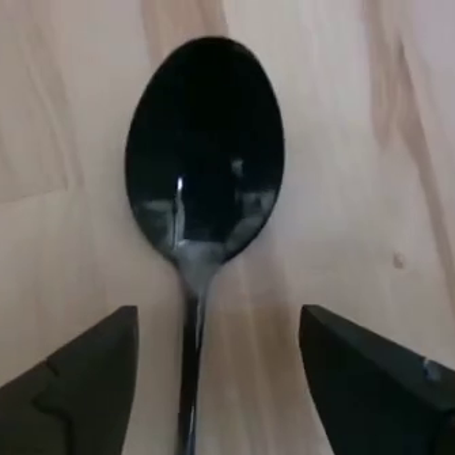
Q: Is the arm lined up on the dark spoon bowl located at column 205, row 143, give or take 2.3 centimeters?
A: no
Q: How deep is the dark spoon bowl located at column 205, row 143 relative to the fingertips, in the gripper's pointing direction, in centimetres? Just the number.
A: 1.0
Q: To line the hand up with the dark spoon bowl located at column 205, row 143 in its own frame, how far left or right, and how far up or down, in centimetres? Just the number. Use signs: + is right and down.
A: [-0.3, -4.2]
